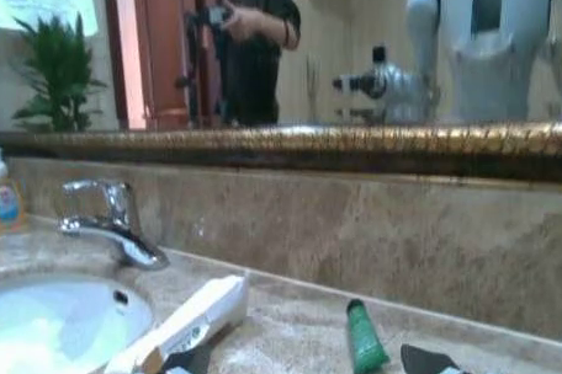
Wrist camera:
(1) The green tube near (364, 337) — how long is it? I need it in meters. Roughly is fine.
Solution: 0.08 m.
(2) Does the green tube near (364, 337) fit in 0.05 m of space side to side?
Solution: Yep.
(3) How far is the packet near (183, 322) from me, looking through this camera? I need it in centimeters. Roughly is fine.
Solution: 43 cm.
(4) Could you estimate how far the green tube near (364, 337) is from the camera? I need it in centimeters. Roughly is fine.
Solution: 43 cm.
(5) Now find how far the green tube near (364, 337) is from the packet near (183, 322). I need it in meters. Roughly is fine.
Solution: 0.19 m.
